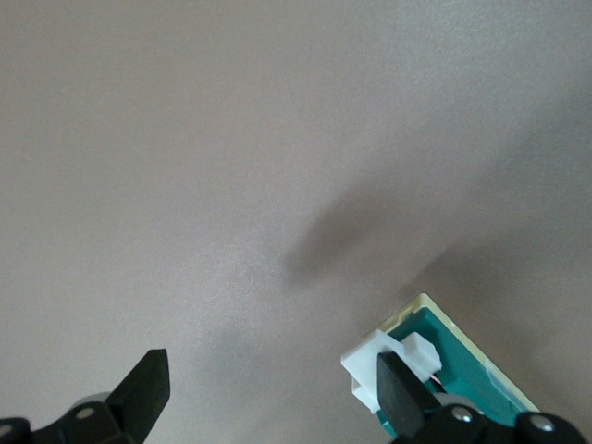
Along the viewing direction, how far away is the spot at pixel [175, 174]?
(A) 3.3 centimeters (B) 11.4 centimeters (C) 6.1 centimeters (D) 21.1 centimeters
(D) 21.1 centimeters
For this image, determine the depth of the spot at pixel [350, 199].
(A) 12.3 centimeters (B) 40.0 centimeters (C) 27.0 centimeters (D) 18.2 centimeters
(D) 18.2 centimeters
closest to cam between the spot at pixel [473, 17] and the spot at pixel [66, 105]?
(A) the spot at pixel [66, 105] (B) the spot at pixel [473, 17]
(B) the spot at pixel [473, 17]
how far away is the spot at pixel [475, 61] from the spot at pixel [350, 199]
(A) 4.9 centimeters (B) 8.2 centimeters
(B) 8.2 centimeters
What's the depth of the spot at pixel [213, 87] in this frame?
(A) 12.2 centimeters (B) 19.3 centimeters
(B) 19.3 centimeters
